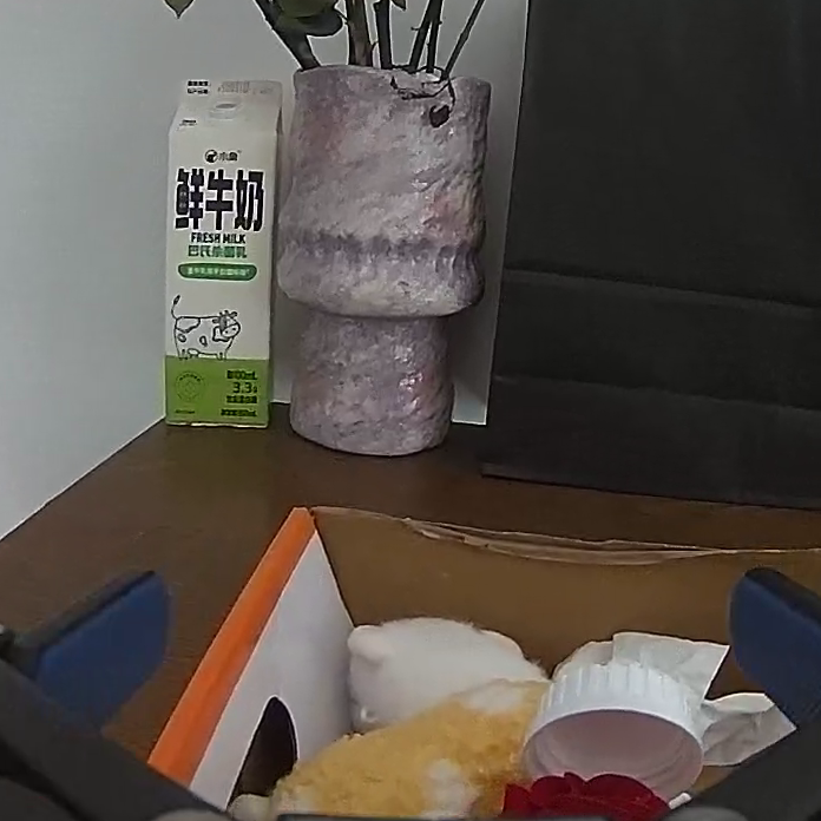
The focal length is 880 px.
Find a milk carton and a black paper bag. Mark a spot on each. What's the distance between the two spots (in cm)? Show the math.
Milk carton: at (219, 258), depth ≈ 55.4 cm
Black paper bag: at (724, 136), depth ≈ 48.7 cm
Offset in the image plane ≈ 31.6 cm
Depth offset = 55.4 - 48.7 = 6.7 cm
Total distance = √(offset in the image plane² + depth offset²) = √(31.6² + 6.7²) = 32.3 cm
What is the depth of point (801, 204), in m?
0.48
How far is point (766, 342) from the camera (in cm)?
50.2
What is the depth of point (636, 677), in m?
0.18
